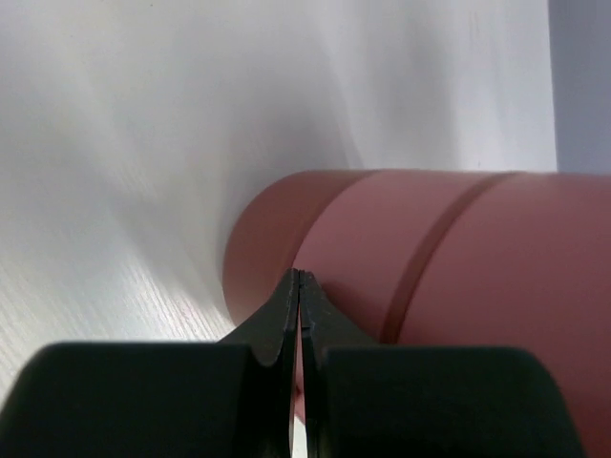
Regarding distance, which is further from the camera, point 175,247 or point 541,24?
point 541,24

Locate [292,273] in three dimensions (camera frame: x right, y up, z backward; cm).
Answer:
(-0.5, -1.5, -14.0)

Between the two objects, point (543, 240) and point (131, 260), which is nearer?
point (543, 240)

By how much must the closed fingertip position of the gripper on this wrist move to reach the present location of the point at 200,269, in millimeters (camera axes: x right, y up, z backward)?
(-69, -5, -97)

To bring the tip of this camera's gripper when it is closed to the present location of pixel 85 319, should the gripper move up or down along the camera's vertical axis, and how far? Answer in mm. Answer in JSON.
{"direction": "down", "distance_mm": 31}

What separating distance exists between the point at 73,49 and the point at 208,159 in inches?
3.51

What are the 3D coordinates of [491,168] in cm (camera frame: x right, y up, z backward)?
(20.5, 7.1, -41.1)

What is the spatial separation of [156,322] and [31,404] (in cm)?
22.3

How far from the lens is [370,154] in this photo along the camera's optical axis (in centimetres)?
31.2

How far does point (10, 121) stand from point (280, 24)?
0.169m

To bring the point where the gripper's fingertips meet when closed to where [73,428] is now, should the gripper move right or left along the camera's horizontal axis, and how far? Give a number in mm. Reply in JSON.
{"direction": "left", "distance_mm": 17}

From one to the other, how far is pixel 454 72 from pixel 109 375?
0.396 metres

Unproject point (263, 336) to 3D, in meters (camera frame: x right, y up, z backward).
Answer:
(-0.010, -0.023, -0.083)

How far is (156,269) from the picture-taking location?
0.231m

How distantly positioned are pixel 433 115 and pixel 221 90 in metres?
0.207

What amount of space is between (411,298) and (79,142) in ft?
0.617

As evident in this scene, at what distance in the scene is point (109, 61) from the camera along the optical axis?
200 millimetres

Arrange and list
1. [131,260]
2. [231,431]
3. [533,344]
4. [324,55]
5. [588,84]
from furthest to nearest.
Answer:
[588,84], [324,55], [131,260], [533,344], [231,431]

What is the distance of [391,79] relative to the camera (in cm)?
31.2

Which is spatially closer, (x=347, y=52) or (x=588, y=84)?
(x=347, y=52)

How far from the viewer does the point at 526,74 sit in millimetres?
421

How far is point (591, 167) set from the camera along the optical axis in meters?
0.527

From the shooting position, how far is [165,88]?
0.714ft

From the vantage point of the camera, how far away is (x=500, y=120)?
1.336 feet

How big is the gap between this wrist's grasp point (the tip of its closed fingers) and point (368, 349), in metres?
0.116

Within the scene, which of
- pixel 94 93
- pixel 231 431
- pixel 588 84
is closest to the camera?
pixel 231 431

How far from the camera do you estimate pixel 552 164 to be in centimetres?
48.5
